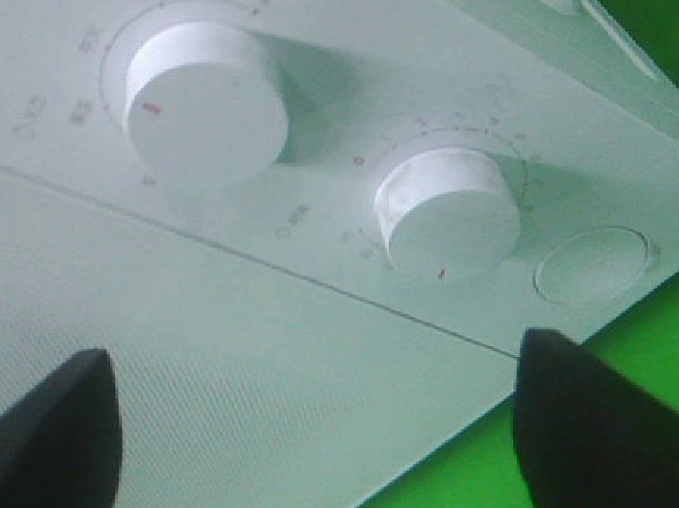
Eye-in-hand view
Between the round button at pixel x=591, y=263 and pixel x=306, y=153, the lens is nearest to pixel x=306, y=153.
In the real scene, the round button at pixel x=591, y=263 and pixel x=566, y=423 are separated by 13.6 cm, point to point.
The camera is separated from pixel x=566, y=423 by 10.1 cm.
